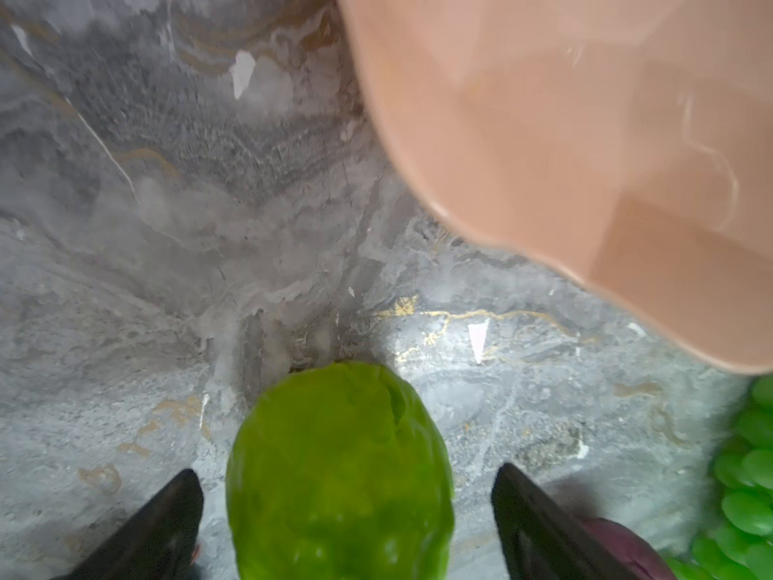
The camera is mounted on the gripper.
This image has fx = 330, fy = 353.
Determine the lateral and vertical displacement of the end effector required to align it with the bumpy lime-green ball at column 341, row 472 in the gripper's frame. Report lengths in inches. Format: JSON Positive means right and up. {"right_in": 0.0, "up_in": 0.6}
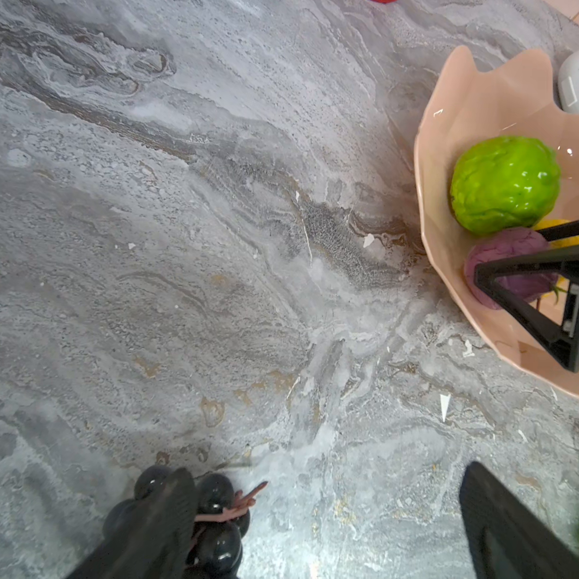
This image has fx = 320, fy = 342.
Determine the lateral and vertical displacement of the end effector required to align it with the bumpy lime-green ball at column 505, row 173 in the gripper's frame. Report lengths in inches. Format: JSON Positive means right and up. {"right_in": 5.0, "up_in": 2.3}
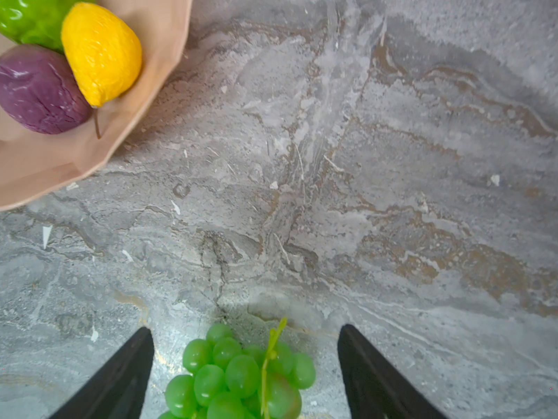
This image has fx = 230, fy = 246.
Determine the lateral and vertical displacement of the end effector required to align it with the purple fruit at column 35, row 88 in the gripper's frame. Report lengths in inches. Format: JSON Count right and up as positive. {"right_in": -5.6, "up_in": 3.3}
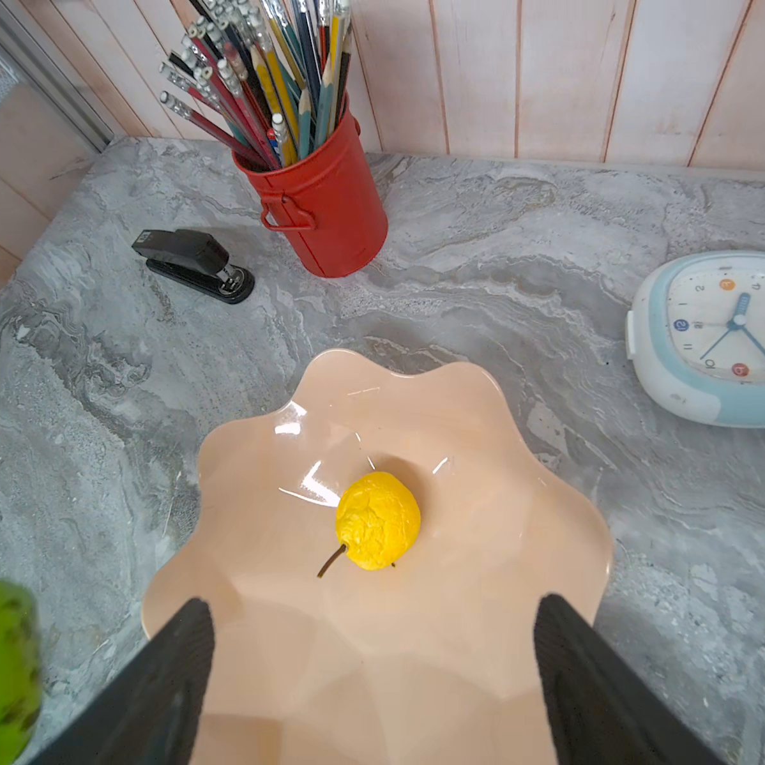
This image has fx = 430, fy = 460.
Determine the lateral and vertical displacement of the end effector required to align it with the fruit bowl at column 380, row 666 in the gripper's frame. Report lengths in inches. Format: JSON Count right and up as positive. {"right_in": 0.3, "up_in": -6.7}
